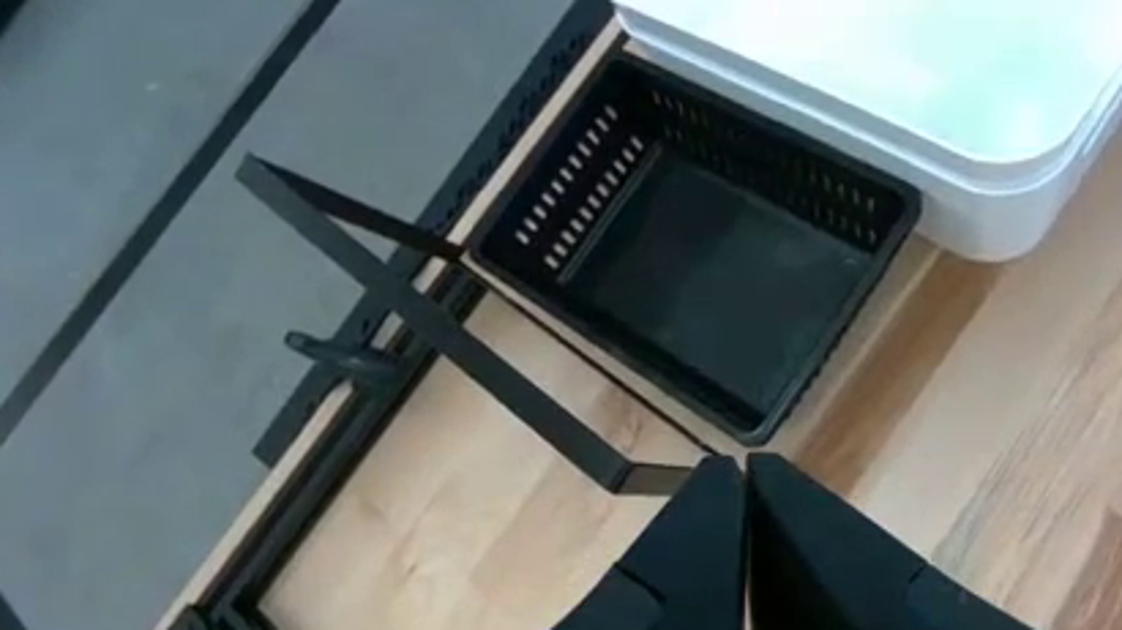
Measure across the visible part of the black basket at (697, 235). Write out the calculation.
Actual size: about 13.5 cm
Edges: (613, 352), (768, 120)
Apparent size = sqrt((768 - 613)^2 + (352 - 120)^2) = 279 px
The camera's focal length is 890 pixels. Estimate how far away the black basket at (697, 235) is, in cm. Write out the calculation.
Distance = focal length * actual size / apparent size = 890 * 13.5 / 279 = 43.1 cm
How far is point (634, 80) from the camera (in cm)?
41.3
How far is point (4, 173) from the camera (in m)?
2.045
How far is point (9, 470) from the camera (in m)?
1.767
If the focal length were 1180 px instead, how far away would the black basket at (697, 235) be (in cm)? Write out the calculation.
Distance = focal length * actual size / apparent size = 1180 * 13.5 / 279 = 57.1 cm
